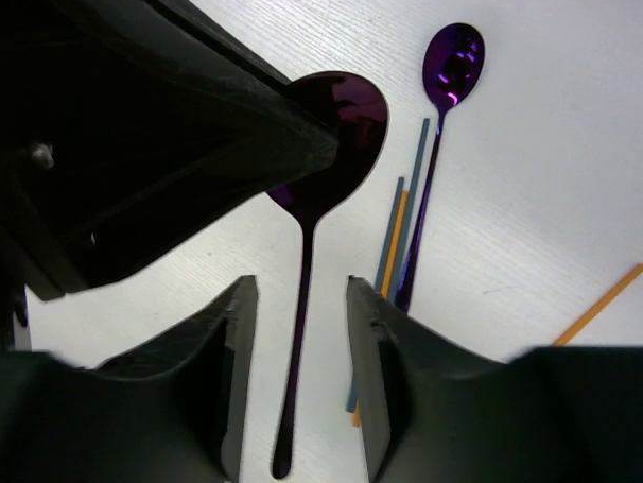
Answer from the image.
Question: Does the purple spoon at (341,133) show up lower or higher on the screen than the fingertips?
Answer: higher

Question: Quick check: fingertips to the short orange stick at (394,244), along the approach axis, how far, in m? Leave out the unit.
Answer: 0.112

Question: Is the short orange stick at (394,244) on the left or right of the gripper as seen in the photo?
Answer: right

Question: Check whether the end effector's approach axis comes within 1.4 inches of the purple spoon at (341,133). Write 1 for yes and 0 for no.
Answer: 0

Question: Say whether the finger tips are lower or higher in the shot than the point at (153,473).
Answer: higher

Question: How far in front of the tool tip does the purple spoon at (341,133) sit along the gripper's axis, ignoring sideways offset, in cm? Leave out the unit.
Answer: 1.8

